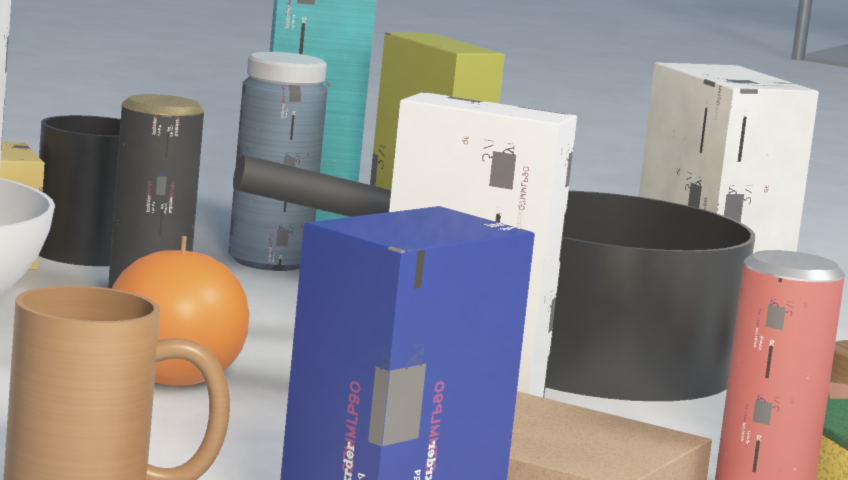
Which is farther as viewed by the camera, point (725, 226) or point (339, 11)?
point (339, 11)

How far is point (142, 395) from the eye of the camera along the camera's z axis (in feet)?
3.666

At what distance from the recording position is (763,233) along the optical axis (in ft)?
5.244

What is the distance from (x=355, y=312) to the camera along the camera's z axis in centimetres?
108.4

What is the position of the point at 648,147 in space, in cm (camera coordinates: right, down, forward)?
(15.5, -6.4, 165.6)

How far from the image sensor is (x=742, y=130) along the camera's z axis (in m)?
1.572

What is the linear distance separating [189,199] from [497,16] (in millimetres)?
1795

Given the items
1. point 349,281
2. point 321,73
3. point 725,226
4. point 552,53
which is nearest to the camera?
point 349,281

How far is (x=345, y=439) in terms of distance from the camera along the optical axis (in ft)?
3.593

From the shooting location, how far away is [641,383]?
145.6cm

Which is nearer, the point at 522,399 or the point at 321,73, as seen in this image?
the point at 522,399

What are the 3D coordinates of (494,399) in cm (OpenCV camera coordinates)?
(3.3, 7.6, 113.6)

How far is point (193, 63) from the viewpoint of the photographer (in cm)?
260.4

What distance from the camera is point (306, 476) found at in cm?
111.4

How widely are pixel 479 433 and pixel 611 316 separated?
1.072 feet

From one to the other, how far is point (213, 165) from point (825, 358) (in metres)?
0.899

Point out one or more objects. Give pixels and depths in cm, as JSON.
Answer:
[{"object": "pot", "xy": [604, 291], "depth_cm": 144.2}, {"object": "jar", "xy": [283, 137], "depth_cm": 166.9}]

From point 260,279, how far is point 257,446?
383mm
